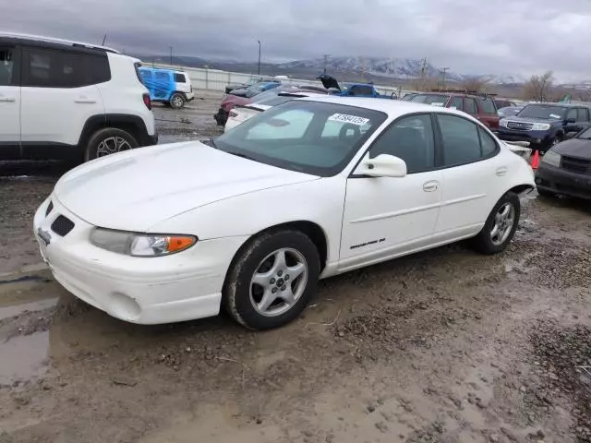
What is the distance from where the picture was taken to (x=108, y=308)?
2.94m

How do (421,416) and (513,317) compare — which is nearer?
(421,416)

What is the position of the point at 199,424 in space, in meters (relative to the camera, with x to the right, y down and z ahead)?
(-0.48, 1.01, 2.54)

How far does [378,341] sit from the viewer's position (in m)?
3.44

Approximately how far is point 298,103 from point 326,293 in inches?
69.8

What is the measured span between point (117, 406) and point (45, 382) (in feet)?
1.49

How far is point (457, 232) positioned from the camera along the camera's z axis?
471 cm

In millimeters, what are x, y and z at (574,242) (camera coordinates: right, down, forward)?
(3401, 253, 6211)

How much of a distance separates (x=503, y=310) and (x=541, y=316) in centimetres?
30

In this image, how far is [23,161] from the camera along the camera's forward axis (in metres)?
7.96

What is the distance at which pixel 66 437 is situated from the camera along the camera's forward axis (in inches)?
93.5

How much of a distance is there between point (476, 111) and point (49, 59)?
39.5ft

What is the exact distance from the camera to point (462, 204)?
4594 mm

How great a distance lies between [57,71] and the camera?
6523 mm

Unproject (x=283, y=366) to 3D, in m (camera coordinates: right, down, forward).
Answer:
(-0.07, 0.87, 3.06)

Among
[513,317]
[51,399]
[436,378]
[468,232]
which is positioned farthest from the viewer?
[468,232]

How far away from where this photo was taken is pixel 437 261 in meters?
5.06

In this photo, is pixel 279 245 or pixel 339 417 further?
pixel 279 245

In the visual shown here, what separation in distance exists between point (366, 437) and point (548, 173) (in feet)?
23.4

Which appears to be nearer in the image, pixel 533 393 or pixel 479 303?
pixel 533 393

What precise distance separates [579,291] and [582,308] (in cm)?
41

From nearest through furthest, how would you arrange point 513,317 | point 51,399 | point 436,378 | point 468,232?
point 51,399 → point 436,378 → point 513,317 → point 468,232

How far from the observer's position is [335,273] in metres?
3.79
